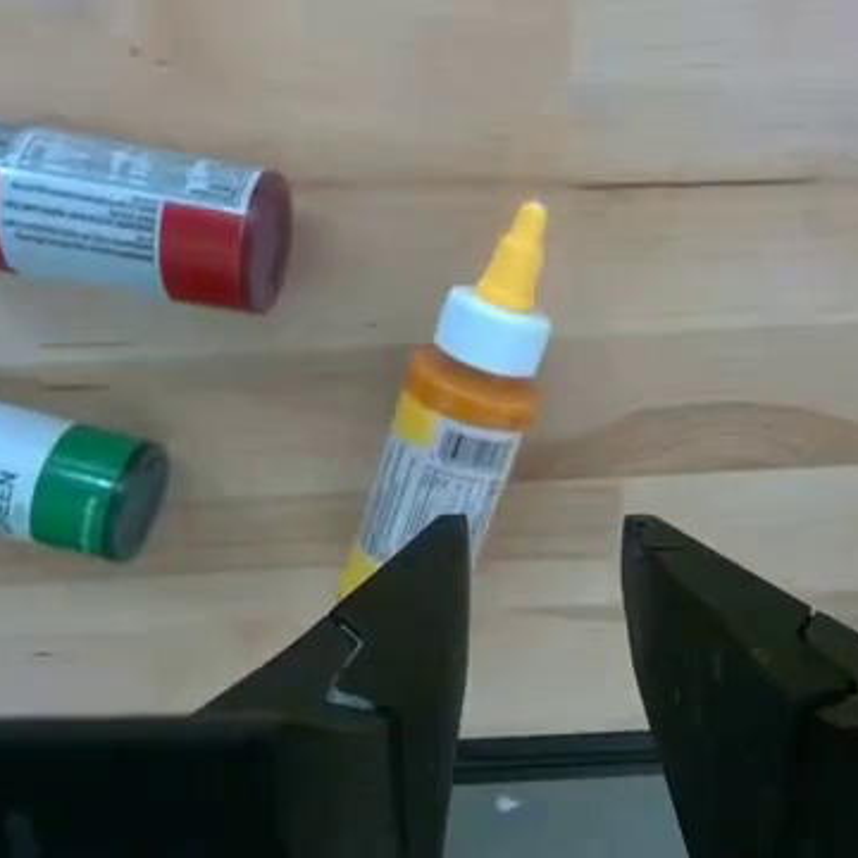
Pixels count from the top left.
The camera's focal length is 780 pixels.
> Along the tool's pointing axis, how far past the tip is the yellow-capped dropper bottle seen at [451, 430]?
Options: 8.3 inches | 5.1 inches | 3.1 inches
3.1 inches
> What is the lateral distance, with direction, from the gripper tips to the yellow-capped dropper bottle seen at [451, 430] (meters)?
0.019 meters to the left
